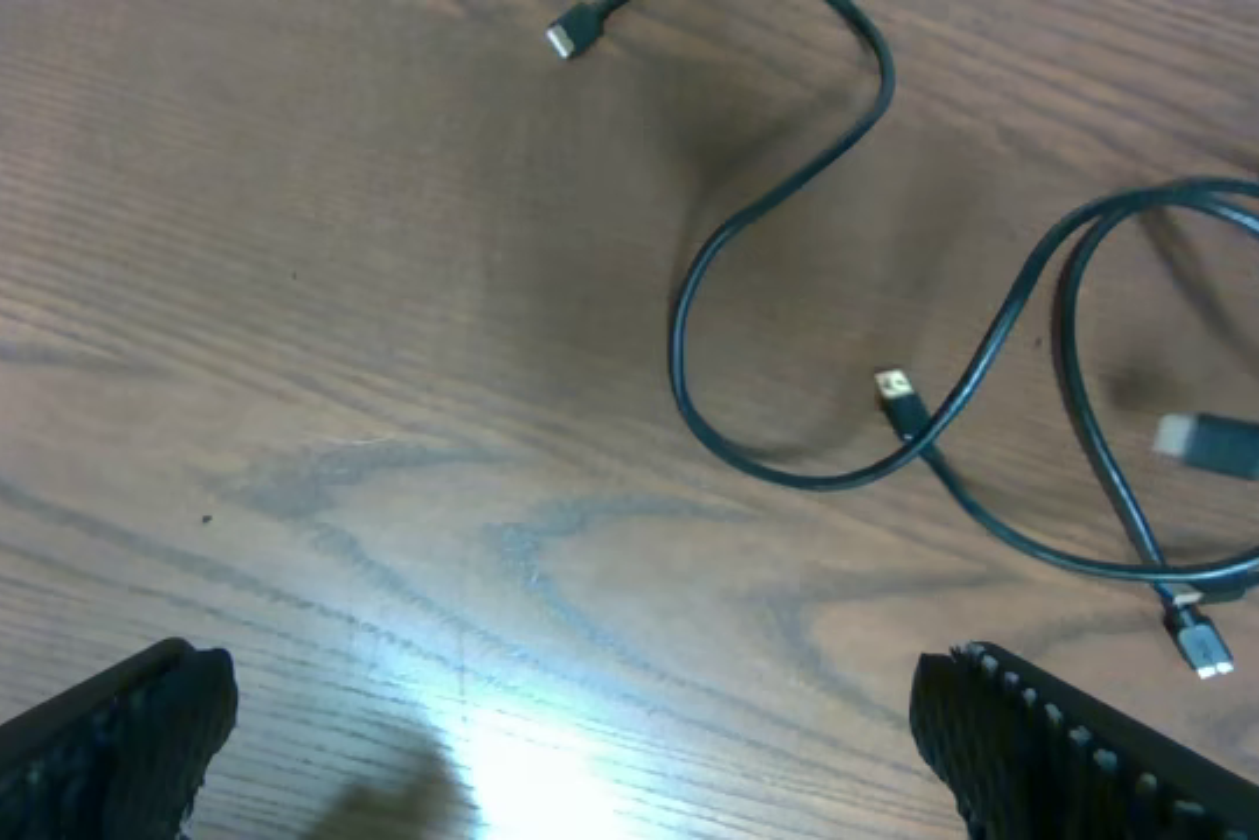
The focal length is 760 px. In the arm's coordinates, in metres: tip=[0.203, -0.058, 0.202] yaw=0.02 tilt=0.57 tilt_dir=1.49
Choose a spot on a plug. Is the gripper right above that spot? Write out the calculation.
Plug: pixel (1190, 628)
Spot straight below the gripper: (542, 562)
Error right in the image: about 0.272 m
Error up in the image: about -0.025 m
Image right, in the arm's axes = (cos(yaw), sin(yaw)) = (cos(0.02), sin(0.02)) = (1.000, 0.020)
Image up, in the arm's axes = (-sin(yaw), cos(yaw)) = (-0.020, 1.000)
Move = error right * image right + error up * image up = 0.272 * (1.000, 0.020) + (-0.025) * (-0.020, 1.000) = (0.273, -0.020) m
New position = tip + move = (0.203, -0.058) + (0.273, -0.020) = (0.476, -0.078) m
Distance to move = sqrt(0.273^2 + (-0.020)^2) = 0.274 m
Lined up (within 0.02 m)? 0.274 >= 0.02, so no
